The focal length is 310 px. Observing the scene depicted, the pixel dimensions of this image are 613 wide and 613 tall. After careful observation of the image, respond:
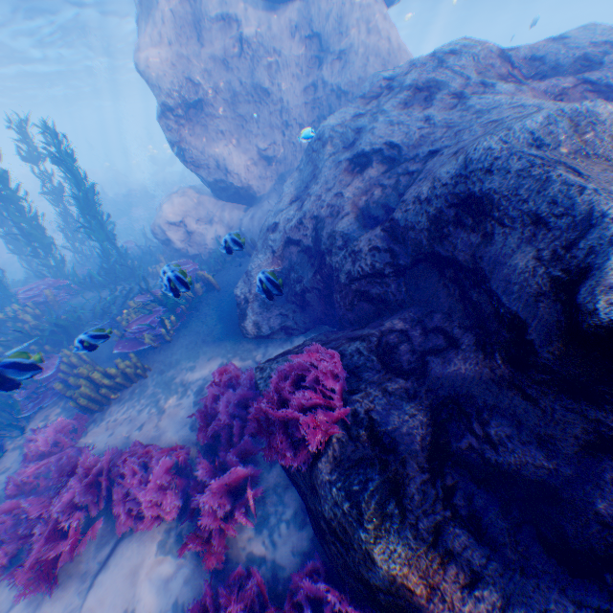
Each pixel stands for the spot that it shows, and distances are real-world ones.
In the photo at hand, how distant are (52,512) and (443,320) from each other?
20.1ft

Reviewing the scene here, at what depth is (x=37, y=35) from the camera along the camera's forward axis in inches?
818

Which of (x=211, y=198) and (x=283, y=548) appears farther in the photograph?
(x=211, y=198)

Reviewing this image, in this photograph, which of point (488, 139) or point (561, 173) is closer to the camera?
point (561, 173)

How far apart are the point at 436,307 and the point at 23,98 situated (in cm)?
5307

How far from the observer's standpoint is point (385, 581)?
2.57m

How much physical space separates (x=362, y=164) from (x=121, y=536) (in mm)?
7644

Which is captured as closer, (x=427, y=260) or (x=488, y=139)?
(x=488, y=139)

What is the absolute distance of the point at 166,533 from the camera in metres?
4.14

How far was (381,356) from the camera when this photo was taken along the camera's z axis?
4.10 meters

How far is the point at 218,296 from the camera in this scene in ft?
27.8

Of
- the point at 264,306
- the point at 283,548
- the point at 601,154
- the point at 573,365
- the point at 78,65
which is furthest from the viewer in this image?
the point at 78,65

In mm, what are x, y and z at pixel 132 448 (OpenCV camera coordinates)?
(-2818, 2306, 4969)

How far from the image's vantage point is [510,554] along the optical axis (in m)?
2.71

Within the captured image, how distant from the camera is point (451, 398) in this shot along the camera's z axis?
3.54 meters

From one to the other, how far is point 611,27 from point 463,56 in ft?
10.1

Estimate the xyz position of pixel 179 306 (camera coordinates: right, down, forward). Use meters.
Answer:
(-3.45, 0.01, 8.33)

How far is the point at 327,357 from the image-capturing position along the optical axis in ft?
12.5

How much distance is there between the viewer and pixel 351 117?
7.64m

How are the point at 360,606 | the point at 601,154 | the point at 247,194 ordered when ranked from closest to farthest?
1. the point at 360,606
2. the point at 601,154
3. the point at 247,194

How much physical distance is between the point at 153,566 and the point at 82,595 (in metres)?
0.98

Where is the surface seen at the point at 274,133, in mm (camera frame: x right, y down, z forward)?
(-1147, -6183, 10961)

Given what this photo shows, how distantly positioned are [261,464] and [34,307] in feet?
30.4
